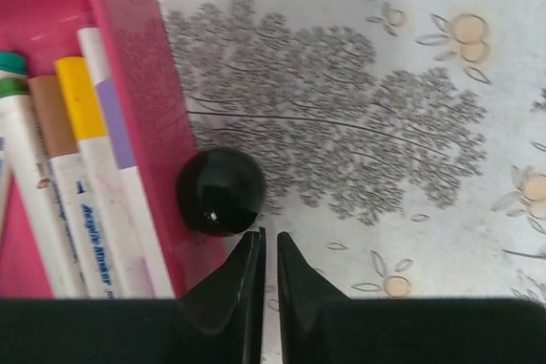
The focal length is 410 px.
1. does the gripper need to shift right to line up with the black ball at (220, 186)
Reply YES or NO.
NO.
2. how far away is the pink tray at (18, 7) from the camera in this shot
Report lengths in centimeters.
13.3
3. Horizontal alignment with the pink tray at (18, 7) requires moving which way, left or right?
left
4. What is the distance between the camera and the teal-capped marker at (7, 74), in centimeters?
13.1
5. how far is the teal-capped marker at (7, 74) off the gripper centerline, left or right, in centimeters?
8.4 to the left
